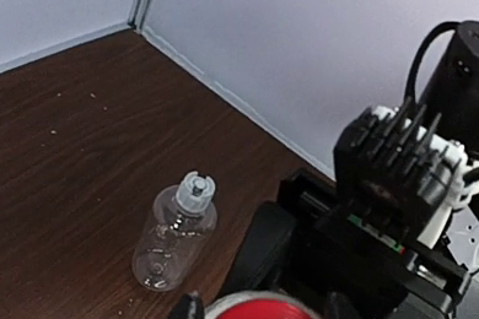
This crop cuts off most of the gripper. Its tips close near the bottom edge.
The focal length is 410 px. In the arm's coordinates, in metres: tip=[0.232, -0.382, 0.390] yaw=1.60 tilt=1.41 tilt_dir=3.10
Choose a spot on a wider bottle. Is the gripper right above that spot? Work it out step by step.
Wider bottle: at (176, 238)
Spot straight below the gripper: (263, 313)
Error right in the image ≈ 0.011 m (measured in the arm's xy plane; from this camera angle, the point appears left of the landing spot)
Error up in the image ≈ 0.196 m
Image right, in the arm's axes = (cos(yaw), sin(yaw)) = (cos(1.60), sin(1.60)) = (-0.029, 1.000)
Image up, in the arm's axes = (-sin(yaw), cos(yaw)) = (-1.000, -0.029)
Move = error right · image right + error up · image up = 0.011 · (-0.029, 1.000) + 0.196 · (-1.000, -0.029) = (-0.196, 0.005) m
New position = tip + move = (0.232, -0.382) + (-0.196, 0.005) = (0.036, -0.377) m
Length of the move = √((-0.196)² + 0.005²) = 0.196 m
Lined up (within 0.02 m)? 0.196 ≥ 0.02, so no
